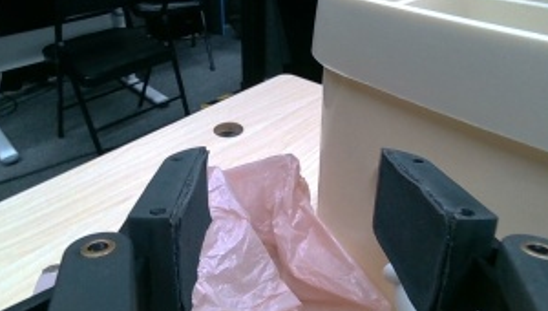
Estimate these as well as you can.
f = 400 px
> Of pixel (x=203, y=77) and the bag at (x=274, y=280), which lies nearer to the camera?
Closer: the bag at (x=274, y=280)
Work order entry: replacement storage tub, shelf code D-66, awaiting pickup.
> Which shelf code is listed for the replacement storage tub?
The shelf code listed is D-66.
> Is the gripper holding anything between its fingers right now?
No, the fingers are open and don't appear to be gripping anything.
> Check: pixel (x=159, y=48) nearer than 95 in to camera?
yes
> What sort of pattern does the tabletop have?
It has a pale wood-grain pattern.
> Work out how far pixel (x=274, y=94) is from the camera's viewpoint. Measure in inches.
Estimated at 30.6 in.
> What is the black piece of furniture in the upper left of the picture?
It is a black chair with thin legs.
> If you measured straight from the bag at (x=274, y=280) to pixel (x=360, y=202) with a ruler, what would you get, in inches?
About 2.4 in.
